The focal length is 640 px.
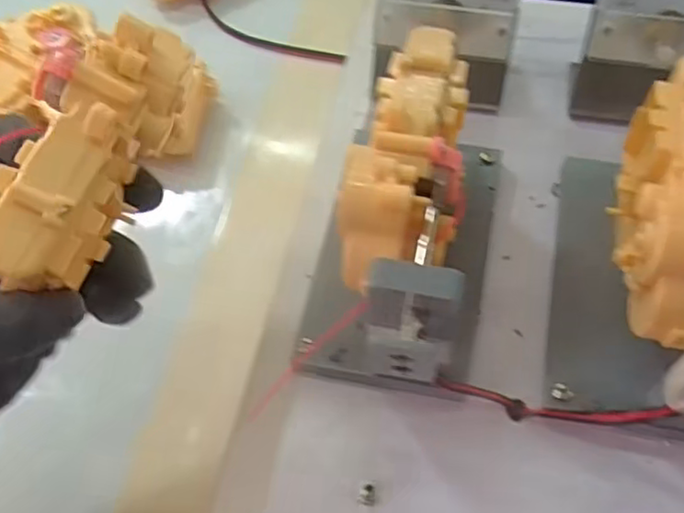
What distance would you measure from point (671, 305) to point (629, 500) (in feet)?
0.25

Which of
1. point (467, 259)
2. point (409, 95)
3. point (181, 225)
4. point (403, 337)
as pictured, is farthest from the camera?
point (181, 225)

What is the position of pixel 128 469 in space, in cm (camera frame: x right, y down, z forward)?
(-10.4, 10.4, 31.6)

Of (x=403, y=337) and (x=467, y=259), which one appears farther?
(x=467, y=259)

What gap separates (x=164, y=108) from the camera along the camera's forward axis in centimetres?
20.7

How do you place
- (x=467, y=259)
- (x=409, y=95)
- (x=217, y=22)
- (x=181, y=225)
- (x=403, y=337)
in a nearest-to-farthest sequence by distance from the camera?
1. (x=403, y=337)
2. (x=409, y=95)
3. (x=467, y=259)
4. (x=181, y=225)
5. (x=217, y=22)

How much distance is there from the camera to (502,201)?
294 millimetres

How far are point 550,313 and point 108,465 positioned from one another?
0.22 meters

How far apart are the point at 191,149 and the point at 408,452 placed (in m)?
0.24

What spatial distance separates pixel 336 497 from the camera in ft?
0.77

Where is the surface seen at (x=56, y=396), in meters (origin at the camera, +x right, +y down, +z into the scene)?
(-0.141, 0.069, 0.322)

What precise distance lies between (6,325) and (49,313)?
1.2 cm

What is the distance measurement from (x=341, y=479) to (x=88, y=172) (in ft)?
0.46

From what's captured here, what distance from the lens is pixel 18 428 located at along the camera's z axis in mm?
312

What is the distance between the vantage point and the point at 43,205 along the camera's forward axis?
18.0 cm

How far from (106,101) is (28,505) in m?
0.21

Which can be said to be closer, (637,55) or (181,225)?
(637,55)

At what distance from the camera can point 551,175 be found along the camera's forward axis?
0.30 meters

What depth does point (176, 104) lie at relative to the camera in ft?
0.69

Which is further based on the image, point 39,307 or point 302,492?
point 302,492

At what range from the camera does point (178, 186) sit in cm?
39.7

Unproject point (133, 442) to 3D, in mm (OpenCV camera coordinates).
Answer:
(-104, 93, 323)

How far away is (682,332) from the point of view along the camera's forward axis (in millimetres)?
198
